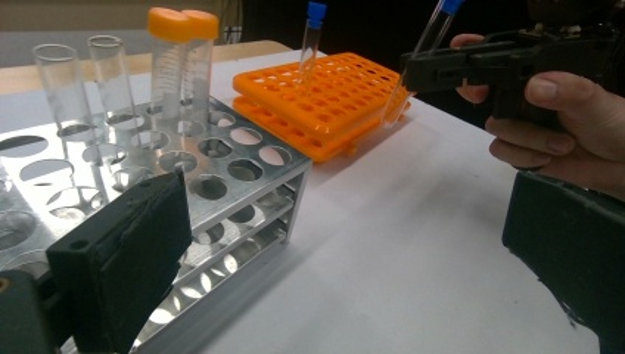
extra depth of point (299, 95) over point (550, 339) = 10.2 cm
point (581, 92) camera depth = 19.9 cm
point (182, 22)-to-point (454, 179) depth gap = 20.1 cm
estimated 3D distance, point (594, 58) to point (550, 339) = 19.0 cm
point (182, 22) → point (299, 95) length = 16.9 cm
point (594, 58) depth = 20.0 cm
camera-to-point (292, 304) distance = 19.6 cm
